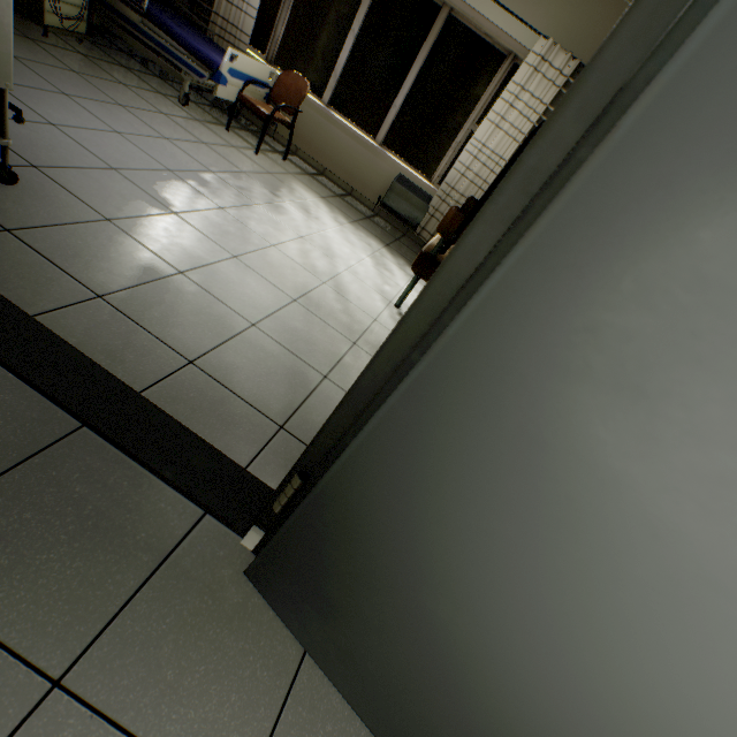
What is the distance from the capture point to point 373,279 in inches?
140

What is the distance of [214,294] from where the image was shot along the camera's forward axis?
2098 millimetres

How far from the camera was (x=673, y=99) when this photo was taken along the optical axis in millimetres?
405

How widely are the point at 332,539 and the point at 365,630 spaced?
0.26m

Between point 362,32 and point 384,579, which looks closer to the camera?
point 384,579

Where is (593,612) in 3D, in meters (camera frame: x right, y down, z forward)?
(0.37, 0.40, 0.61)

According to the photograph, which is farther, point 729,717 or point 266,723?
point 266,723

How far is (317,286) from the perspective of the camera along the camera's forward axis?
283cm

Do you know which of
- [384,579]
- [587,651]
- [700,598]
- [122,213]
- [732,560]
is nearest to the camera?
[732,560]

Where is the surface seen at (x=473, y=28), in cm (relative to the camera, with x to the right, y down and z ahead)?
(125, -404, 438)

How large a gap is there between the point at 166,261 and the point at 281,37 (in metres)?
4.86

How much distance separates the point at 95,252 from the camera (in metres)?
1.83

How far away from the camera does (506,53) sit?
4387 mm

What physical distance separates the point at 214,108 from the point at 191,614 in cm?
587

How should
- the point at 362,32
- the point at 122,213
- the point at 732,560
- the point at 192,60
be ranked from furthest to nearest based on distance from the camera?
the point at 362,32, the point at 192,60, the point at 122,213, the point at 732,560

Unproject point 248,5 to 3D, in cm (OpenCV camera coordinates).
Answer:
(-153, -462, 469)

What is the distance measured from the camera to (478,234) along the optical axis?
62 centimetres

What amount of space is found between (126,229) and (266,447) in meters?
1.56

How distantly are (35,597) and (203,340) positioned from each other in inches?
44.7

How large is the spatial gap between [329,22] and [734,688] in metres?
6.61

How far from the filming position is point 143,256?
2.01 m

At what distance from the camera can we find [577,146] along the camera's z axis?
50 cm

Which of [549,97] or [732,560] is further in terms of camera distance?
[549,97]
